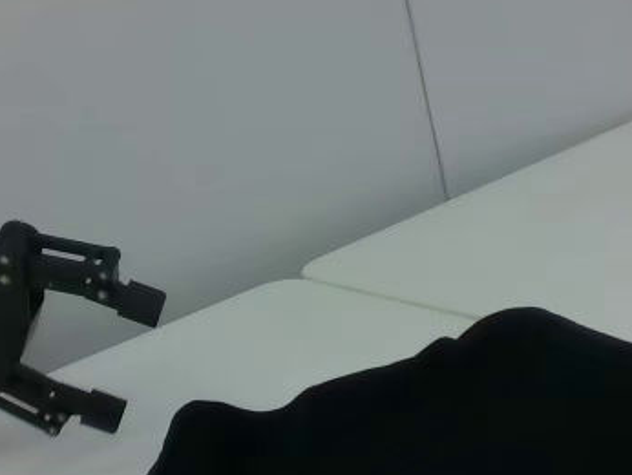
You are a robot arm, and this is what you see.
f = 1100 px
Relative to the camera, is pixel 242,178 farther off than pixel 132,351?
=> Yes
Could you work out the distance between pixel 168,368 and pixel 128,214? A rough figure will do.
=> Approximately 175 mm
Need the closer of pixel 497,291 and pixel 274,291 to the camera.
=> Pixel 497,291
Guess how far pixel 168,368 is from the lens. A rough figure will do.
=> Approximately 724 mm
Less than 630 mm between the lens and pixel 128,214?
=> No
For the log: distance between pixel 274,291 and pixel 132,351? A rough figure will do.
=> Approximately 121 mm
